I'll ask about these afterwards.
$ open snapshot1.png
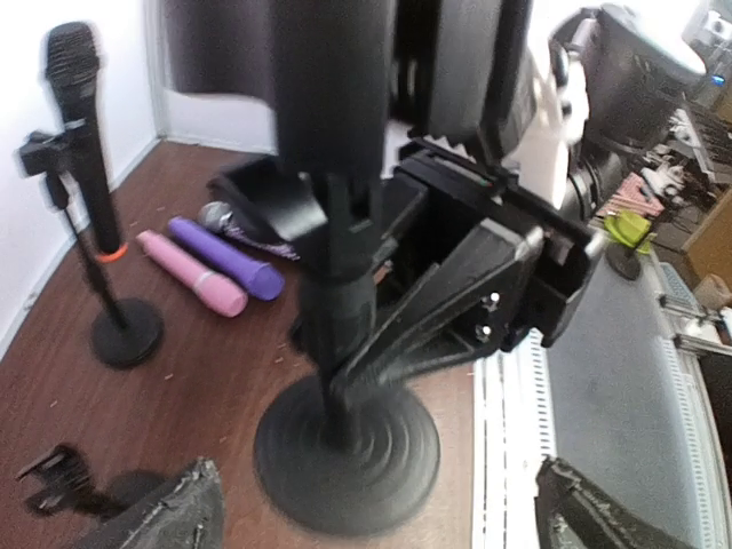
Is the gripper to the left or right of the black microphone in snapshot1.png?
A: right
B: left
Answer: A
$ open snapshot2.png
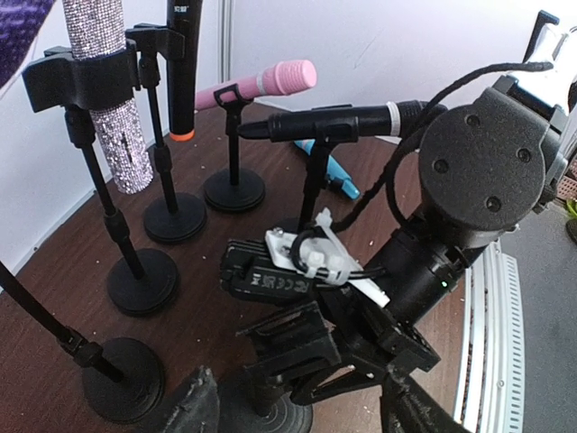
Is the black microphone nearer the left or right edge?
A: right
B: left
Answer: B
